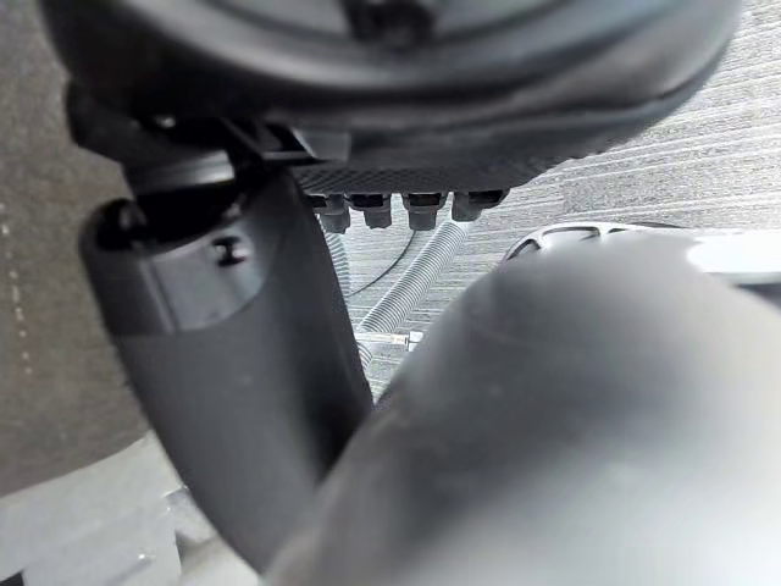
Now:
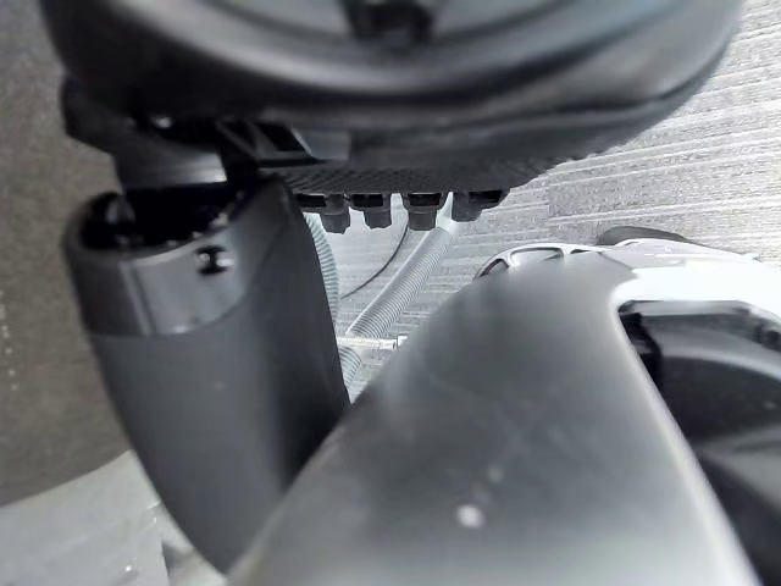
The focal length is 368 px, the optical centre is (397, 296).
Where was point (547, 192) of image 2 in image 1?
[561, 188]
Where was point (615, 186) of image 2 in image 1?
[632, 181]
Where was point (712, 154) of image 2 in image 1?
[732, 148]
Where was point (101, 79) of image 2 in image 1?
on the gripper
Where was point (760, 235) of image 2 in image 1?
out of view
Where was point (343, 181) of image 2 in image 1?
on the gripper
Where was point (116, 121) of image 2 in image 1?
on the gripper
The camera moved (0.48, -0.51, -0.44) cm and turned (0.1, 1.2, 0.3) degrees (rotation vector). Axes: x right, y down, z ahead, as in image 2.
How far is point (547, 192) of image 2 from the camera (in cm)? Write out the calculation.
Match in image 1: (561, 188)
Lens distortion: small
With the camera's turn undone = (561, 188) rotated by (-0.1, -1.2, -0.3) degrees = (551, 189)
Parallax in x = 551 - 547 = 4 px, too small to triangulate
Depth by eye ≈ 60.0 cm
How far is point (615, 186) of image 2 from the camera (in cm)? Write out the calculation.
Match in image 1: (632, 181)
Lens distortion: small
With the camera's turn undone = (632, 181) rotated by (-0.1, -1.2, -0.3) degrees = (621, 182)
Parallax in x = 621 - 615 = 6 px, too small to triangulate
Depth by eye ≈ 54.7 cm
